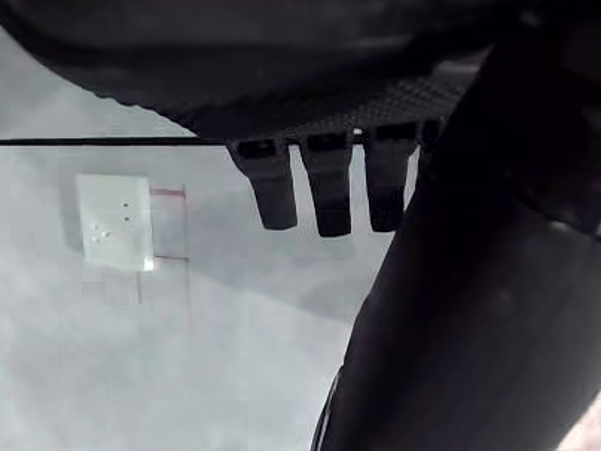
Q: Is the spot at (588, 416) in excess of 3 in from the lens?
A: yes
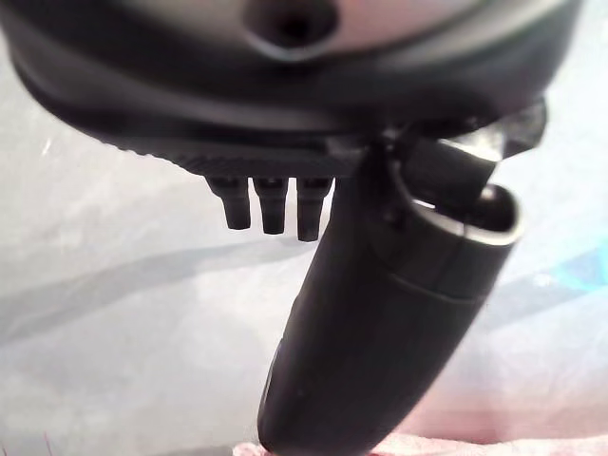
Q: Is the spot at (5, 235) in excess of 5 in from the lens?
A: yes
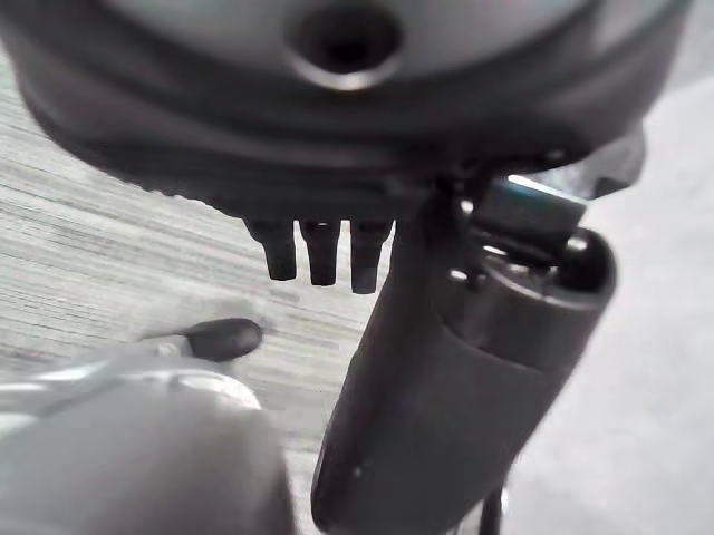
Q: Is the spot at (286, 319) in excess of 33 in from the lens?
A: no
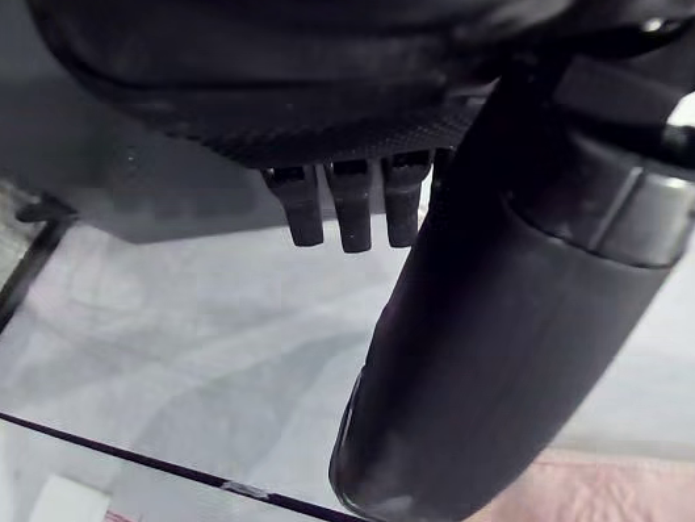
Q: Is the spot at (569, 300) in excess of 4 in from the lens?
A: no
